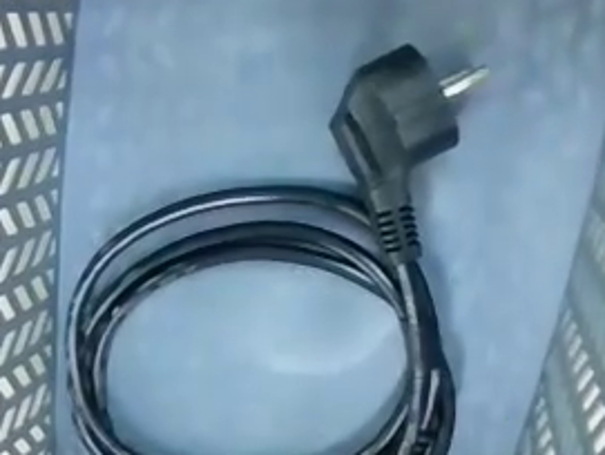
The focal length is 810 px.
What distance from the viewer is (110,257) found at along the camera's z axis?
31.0 cm

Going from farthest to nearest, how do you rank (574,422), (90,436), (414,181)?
(90,436), (414,181), (574,422)

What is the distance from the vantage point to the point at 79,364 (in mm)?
327

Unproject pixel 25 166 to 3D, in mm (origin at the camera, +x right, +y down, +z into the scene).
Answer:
(-103, -25, 291)

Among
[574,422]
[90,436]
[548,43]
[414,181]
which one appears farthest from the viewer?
[90,436]

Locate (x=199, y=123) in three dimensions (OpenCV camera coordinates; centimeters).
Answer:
(-3.8, -4.0, 30.4)

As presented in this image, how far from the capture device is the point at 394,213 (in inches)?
10.40

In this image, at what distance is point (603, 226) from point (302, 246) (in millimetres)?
109

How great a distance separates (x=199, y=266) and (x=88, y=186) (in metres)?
0.058

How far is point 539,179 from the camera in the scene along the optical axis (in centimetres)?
28.1

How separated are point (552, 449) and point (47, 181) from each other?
211 mm

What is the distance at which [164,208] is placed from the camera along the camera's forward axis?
310 mm

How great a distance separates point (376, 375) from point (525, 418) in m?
0.062

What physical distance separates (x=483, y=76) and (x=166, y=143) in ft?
0.397

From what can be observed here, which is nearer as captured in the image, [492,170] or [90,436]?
[492,170]

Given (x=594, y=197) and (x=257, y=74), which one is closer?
(x=594, y=197)

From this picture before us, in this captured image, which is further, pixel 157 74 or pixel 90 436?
pixel 90 436

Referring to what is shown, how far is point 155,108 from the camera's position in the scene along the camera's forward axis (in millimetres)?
306

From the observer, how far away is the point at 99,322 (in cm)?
32.5

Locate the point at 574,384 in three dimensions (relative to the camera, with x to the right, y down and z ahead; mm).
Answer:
(86, 47, 240)

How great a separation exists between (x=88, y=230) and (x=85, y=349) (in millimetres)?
50

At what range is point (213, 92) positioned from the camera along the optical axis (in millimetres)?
299

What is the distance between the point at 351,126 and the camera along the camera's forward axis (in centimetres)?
25.6
